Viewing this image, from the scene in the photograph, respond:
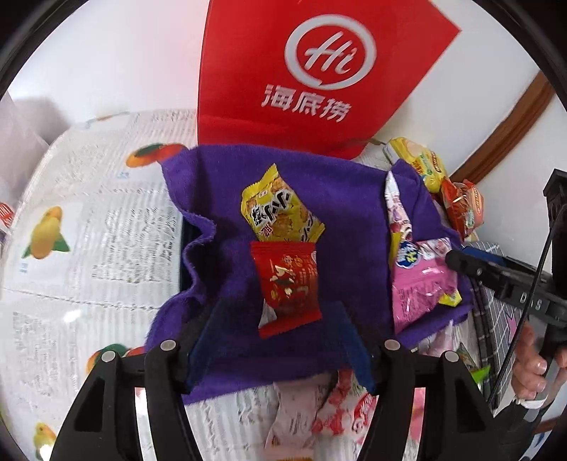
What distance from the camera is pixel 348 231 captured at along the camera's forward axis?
0.770 feet

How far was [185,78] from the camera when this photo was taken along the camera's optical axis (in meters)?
0.23

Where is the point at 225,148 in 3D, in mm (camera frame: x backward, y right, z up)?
(-198, -55, 99)

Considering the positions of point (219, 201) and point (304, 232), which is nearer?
point (304, 232)

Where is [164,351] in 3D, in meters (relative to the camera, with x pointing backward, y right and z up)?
(-0.066, -0.043, -0.039)

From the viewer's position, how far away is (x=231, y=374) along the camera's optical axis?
0.11 metres

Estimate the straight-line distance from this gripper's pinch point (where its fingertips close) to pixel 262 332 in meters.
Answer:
0.05

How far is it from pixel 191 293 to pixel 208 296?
0.04 meters

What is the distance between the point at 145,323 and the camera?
0.462ft

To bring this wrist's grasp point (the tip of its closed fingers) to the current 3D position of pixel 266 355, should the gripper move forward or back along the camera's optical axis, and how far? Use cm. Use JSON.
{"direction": "forward", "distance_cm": 2.1}

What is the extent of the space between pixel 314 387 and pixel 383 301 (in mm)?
116

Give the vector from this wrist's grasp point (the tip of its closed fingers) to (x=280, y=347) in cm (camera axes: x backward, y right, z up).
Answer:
(-2.8, 0.0, -4.4)

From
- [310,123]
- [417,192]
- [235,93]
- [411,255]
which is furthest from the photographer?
[417,192]

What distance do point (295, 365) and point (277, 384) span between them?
0.02m

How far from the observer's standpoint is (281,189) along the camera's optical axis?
0.507 ft

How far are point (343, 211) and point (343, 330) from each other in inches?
7.06

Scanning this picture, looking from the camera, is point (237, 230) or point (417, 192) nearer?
point (237, 230)

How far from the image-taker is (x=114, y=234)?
163 millimetres

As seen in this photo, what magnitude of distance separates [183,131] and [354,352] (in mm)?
313

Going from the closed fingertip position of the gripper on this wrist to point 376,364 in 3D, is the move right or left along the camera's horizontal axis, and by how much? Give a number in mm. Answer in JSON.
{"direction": "right", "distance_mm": 34}

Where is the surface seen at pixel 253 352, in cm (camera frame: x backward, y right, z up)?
(-15.1, -2.0, -8.0)

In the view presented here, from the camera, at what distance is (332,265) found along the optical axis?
0.21 m

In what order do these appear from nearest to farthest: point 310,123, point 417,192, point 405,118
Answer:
point 310,123 < point 417,192 < point 405,118

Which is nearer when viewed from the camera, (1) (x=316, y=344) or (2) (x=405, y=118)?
(1) (x=316, y=344)

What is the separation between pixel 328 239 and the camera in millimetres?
221

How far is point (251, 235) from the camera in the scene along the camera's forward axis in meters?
0.20

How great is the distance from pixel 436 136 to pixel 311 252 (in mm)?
481
